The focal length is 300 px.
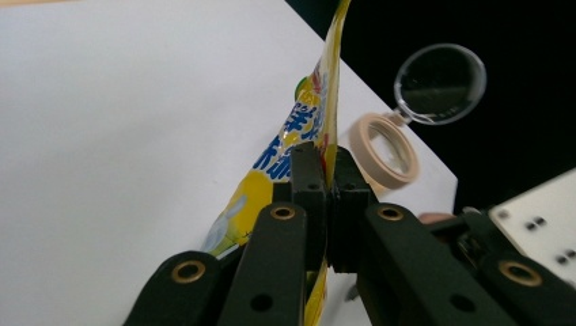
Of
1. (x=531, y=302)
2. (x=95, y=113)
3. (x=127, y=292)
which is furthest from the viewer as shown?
(x=95, y=113)

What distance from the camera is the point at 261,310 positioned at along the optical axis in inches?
2.06

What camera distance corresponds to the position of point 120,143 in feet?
0.78

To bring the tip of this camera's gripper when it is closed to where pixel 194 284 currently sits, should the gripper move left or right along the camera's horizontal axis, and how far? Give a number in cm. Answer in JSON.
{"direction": "left", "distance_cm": 2.8}

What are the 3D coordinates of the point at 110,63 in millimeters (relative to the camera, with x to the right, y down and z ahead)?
(-165, -93, 272)

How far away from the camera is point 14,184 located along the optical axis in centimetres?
18.7

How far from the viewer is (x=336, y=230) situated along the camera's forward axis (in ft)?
0.27

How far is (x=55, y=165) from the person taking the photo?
205 mm

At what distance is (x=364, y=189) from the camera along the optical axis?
8.1cm

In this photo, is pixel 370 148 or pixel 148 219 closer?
pixel 148 219

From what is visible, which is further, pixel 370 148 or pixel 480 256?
pixel 370 148

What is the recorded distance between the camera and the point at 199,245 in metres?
0.23

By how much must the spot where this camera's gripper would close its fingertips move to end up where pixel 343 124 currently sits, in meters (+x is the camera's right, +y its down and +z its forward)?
(0.070, -0.059, 0.321)

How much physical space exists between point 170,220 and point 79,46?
0.593 ft

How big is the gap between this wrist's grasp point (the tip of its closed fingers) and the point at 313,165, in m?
0.01

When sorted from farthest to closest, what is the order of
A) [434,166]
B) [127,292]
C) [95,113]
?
[434,166] → [95,113] → [127,292]

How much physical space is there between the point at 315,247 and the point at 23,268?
187 mm

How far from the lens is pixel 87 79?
25.1 centimetres

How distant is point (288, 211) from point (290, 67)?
38.5cm

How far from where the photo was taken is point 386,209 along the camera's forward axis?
7.7cm

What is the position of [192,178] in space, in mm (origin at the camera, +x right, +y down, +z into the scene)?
(-84, 13, 258)

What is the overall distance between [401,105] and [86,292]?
0.31 metres

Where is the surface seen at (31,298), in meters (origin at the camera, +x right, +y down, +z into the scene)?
(-0.144, 0.076, 0.165)

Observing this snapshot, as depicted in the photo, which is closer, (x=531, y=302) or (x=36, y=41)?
(x=531, y=302)

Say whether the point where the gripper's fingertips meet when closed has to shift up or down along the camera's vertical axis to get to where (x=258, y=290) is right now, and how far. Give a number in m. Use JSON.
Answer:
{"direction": "down", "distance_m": 0.021}

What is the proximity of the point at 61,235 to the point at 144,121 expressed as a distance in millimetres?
112

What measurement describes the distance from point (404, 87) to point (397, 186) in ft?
0.35
